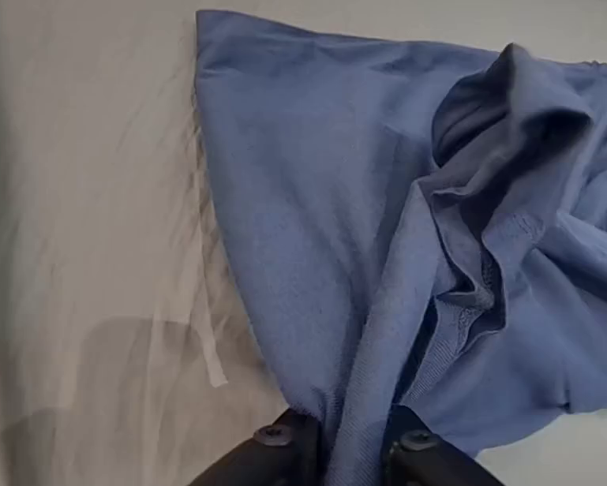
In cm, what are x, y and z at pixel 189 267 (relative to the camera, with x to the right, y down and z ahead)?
(-5.1, 1.1, 19.6)

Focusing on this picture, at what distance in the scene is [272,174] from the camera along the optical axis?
20.5 centimetres

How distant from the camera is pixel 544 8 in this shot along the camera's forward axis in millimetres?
493

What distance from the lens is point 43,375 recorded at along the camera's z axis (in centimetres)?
15.5

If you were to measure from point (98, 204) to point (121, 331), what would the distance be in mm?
62

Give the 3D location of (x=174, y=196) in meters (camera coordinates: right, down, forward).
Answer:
(-0.063, -0.022, 0.211)

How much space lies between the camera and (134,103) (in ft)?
0.754

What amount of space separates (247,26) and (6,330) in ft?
0.718

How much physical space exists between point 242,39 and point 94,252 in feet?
0.507

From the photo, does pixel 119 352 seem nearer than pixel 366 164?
Yes

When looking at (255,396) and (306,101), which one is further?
(306,101)

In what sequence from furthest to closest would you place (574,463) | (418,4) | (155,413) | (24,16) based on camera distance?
(418,4) → (24,16) → (574,463) → (155,413)

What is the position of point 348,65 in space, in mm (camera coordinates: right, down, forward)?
(26, -109, 259)

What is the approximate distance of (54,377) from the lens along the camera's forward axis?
15.6 cm

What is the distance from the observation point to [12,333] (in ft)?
0.516

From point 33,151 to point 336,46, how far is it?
0.613ft

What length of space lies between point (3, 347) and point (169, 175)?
0.366 feet

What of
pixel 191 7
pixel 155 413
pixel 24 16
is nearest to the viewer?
pixel 155 413

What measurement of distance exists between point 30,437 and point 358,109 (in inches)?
8.56

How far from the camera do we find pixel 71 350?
0.537 ft

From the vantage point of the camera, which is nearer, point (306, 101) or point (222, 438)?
point (222, 438)

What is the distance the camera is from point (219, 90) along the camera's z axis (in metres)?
0.237

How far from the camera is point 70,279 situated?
176mm
